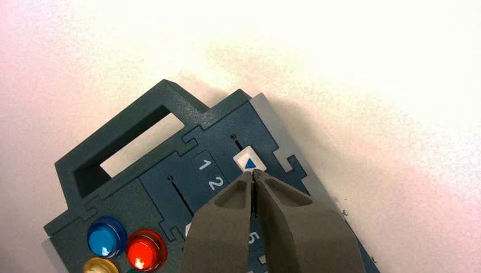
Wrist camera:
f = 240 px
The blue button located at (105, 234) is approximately 2.8 centimeters in width.
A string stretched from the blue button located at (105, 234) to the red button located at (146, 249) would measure 3.4 centimeters.
